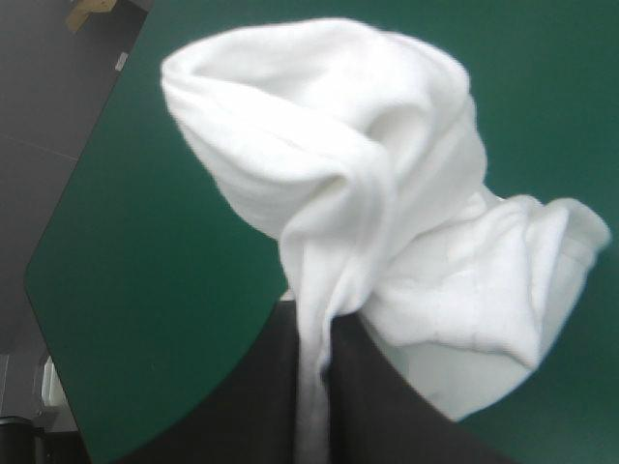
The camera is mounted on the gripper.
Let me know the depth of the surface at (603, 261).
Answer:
About 24.1 cm from the camera.
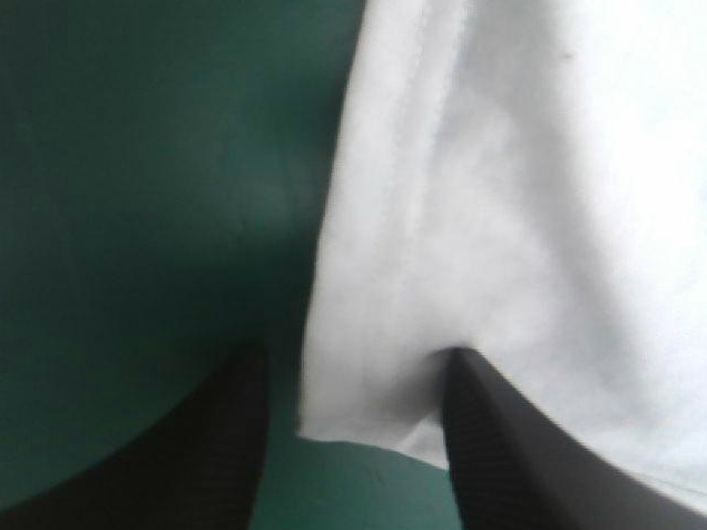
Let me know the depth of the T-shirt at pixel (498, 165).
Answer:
About 10.0 cm from the camera.
